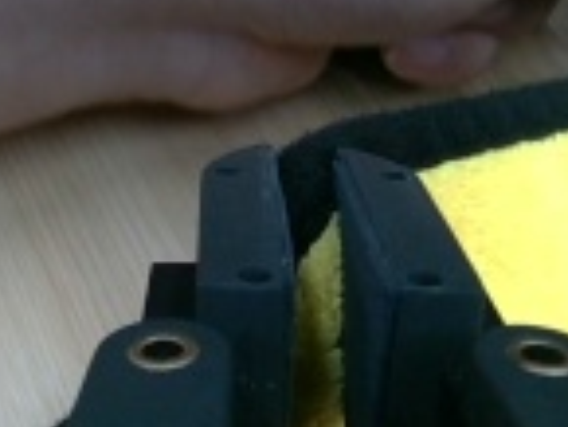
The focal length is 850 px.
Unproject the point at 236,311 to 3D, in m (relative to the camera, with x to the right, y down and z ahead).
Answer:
(-0.005, 0.009, 0.080)

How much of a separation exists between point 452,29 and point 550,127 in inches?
1.15

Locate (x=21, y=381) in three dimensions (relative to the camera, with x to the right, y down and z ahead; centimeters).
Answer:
(-5.1, 3.2, 16.2)

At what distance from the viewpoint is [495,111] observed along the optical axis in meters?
0.179

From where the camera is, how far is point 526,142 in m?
0.178

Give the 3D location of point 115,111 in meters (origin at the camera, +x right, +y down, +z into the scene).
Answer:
(-0.041, -0.025, 0.205)

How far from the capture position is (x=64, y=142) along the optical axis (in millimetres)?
198

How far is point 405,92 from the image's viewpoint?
22.1cm

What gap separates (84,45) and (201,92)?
30 millimetres

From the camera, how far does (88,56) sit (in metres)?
0.165

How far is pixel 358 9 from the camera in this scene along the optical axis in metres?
0.166

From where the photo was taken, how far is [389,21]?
169 mm

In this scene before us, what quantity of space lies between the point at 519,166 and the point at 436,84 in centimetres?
3.7

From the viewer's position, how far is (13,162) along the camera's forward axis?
19.3cm

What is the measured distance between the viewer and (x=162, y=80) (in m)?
0.177
